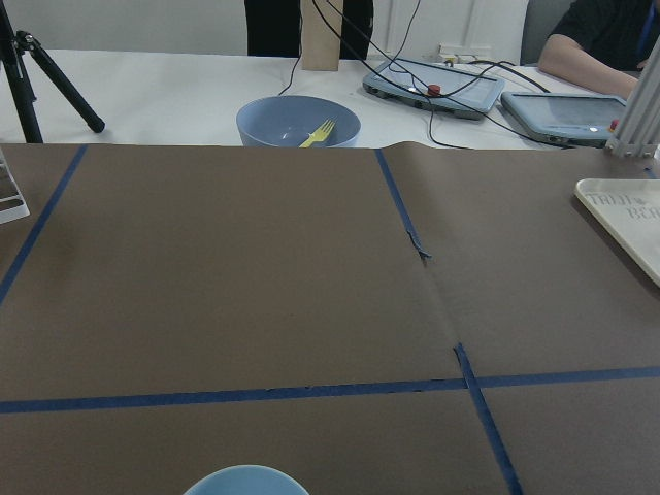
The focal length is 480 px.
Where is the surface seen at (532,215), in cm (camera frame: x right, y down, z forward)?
(24.9, -4.3, 59.1)

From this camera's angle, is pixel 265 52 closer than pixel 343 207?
No

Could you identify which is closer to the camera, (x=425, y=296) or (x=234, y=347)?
(x=234, y=347)

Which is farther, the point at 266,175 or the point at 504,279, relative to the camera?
the point at 266,175

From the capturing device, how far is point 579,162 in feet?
2.320

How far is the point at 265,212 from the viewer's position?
55.1 centimetres

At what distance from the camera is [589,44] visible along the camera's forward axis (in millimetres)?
1294

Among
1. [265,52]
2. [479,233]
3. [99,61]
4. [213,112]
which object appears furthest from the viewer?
[265,52]

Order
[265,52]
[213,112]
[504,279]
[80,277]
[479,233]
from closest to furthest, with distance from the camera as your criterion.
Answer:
[80,277], [504,279], [479,233], [213,112], [265,52]

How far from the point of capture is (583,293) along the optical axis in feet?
1.601

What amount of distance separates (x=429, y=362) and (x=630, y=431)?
15.9 centimetres

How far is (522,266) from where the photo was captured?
51.3 centimetres

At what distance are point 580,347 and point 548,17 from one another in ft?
4.961

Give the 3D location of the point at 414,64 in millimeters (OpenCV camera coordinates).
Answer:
(209, -464, 1198)

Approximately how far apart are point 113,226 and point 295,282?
0.210 metres

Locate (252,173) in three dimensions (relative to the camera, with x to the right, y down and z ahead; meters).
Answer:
(-0.100, -0.098, 0.613)

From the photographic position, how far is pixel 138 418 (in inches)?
13.66

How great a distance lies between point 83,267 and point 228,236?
142 mm

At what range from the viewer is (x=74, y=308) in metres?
0.421

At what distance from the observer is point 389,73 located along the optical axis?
1133mm

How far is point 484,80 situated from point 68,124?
911 mm

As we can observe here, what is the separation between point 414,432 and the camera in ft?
1.165

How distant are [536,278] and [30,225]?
0.533 metres
